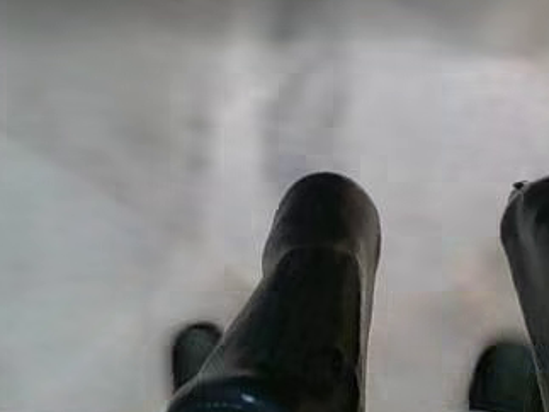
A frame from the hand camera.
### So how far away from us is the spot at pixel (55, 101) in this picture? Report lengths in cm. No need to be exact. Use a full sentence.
The distance between the lens and the spot at pixel (55, 101) is 80 cm.

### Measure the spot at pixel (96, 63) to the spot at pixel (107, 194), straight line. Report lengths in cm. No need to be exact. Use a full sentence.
The real-world distance between the spot at pixel (96, 63) and the spot at pixel (107, 194) is approximately 16 cm.

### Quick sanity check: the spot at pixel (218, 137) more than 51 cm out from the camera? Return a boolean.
true

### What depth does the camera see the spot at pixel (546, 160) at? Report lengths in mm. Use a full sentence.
From the viewpoint of this photo, the spot at pixel (546, 160) is 614 mm away.

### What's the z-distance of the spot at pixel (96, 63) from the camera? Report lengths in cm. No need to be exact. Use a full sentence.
The spot at pixel (96, 63) sits 79 cm from the camera.

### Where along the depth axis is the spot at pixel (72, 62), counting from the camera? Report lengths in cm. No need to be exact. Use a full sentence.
The z-distance from the camera to the spot at pixel (72, 62) is 80 cm.

